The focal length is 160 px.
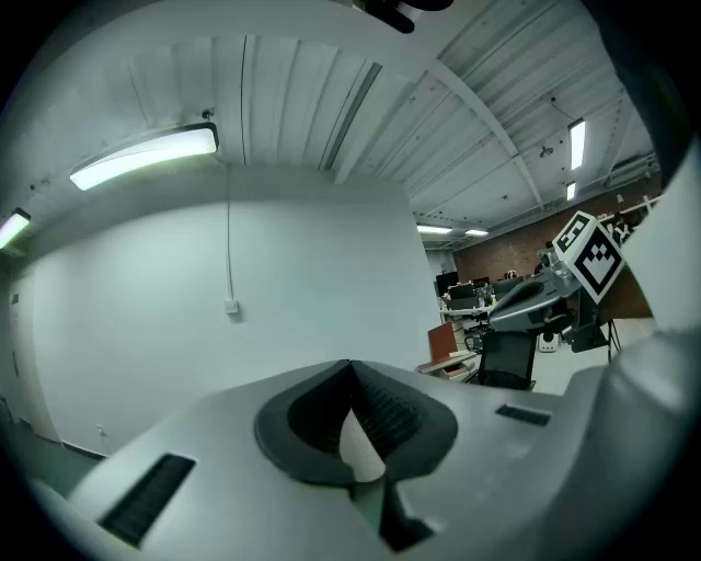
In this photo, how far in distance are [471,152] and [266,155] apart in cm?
237.0

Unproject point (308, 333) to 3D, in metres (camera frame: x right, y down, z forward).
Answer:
(-0.321, 0.400, 1.196)

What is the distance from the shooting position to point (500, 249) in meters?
5.06

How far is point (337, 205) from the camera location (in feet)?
5.04

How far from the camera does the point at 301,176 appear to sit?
56.39 inches

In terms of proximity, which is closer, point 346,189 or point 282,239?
point 282,239

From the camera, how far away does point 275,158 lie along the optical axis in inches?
50.02

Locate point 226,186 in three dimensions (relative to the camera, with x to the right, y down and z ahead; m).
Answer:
(-1.067, -0.808, 1.107)

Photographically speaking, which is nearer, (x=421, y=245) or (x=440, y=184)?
(x=421, y=245)

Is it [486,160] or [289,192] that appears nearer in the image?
[289,192]

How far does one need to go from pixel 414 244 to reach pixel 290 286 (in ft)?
4.85

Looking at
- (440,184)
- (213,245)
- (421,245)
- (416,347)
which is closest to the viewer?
(213,245)

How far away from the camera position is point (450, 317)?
13.767 feet

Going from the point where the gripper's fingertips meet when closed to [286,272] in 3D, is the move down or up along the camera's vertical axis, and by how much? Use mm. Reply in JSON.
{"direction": "up", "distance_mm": 119}

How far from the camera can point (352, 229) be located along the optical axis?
1547 millimetres

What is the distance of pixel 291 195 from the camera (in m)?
1.35

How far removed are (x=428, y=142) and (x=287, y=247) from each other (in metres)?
1.85

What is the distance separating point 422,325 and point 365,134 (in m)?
1.88

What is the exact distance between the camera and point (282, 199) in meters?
1.30

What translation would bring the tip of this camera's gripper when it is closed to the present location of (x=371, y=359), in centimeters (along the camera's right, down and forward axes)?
(17.7, 64.5, 126.0)

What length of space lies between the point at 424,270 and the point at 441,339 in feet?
2.82

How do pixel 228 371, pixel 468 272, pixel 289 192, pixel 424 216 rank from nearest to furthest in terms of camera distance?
pixel 228 371, pixel 289 192, pixel 424 216, pixel 468 272

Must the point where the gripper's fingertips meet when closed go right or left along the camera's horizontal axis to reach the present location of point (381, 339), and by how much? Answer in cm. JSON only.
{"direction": "right", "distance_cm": 27.4}

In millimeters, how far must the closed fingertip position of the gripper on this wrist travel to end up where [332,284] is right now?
1257

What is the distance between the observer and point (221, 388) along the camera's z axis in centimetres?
85.0

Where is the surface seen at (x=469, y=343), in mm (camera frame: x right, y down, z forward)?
(2838, 1505, 3333)

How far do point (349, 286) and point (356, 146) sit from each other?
1189mm
